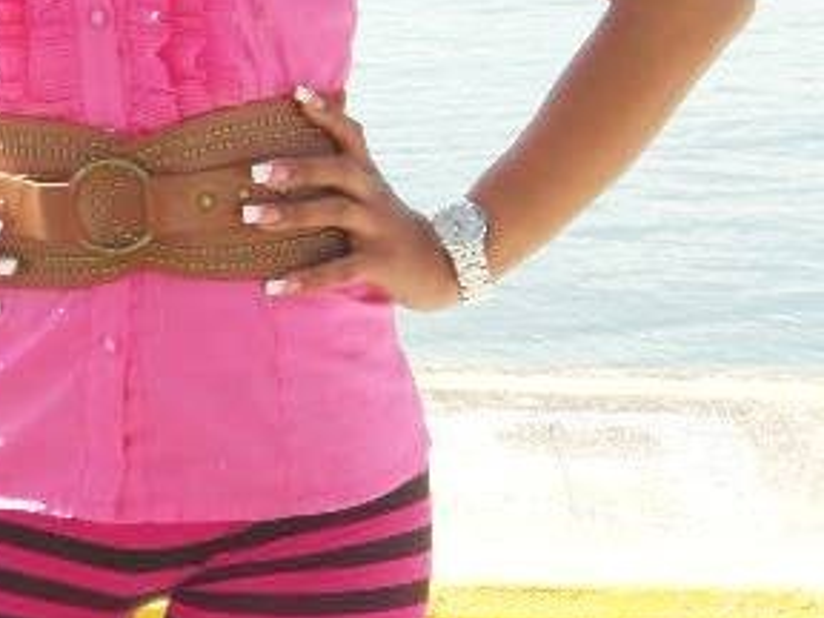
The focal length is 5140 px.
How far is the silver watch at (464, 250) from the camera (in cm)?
334.0
